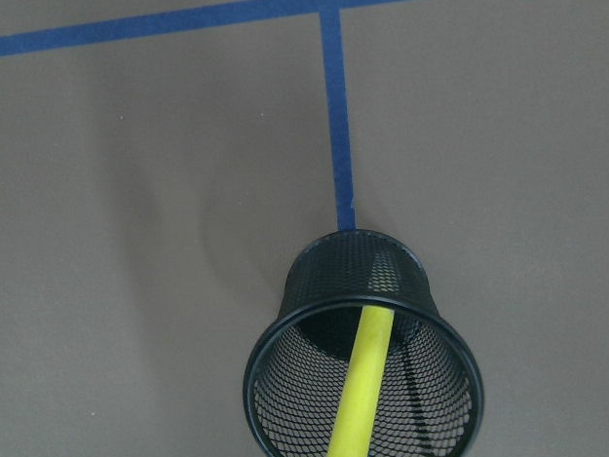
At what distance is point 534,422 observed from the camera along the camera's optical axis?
10.69 inches

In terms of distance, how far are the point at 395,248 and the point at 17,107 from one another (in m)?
0.222

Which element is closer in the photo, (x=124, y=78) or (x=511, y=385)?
(x=124, y=78)

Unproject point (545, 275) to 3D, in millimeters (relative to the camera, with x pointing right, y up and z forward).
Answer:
(131, -26, 247)

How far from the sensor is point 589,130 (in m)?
0.225

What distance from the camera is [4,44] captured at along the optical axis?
242 millimetres

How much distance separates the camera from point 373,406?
0.590ft

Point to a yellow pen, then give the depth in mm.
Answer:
(366, 386), 183 mm

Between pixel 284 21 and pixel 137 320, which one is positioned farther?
pixel 137 320

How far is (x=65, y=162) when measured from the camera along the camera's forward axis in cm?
25.6

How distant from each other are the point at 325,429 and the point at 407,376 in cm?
5.4

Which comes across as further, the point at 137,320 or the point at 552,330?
the point at 137,320

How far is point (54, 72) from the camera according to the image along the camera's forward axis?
243 millimetres

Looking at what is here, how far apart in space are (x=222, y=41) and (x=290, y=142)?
0.061 metres

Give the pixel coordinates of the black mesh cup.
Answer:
[285, 386]

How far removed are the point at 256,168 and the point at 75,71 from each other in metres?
0.110

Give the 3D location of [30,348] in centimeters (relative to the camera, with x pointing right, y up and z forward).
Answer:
(-17.9, -7.8, 29.3)

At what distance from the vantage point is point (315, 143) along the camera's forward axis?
0.240 metres

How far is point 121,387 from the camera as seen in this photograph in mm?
294
